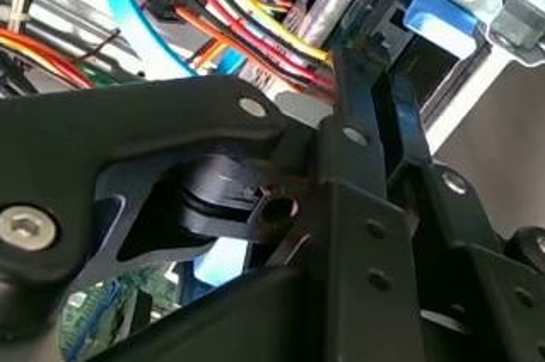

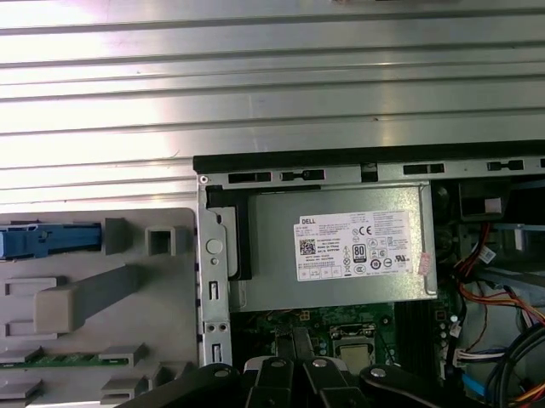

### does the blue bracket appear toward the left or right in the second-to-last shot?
right

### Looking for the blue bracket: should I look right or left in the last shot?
left

